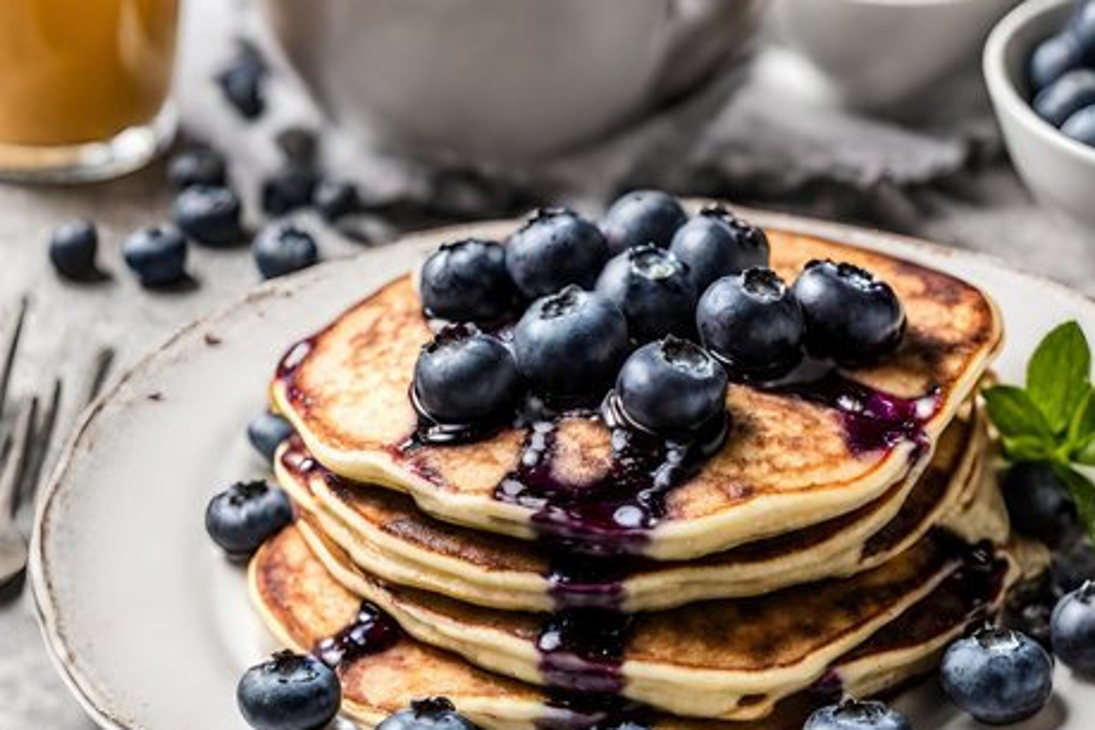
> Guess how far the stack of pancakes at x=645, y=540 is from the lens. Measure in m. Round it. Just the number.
0.36
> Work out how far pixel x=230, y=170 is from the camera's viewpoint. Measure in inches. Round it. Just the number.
22
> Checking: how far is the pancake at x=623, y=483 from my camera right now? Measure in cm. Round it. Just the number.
37
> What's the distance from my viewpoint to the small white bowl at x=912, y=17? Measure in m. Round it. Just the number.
0.54
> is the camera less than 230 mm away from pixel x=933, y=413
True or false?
false
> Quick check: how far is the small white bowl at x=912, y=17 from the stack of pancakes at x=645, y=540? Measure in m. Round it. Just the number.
0.22
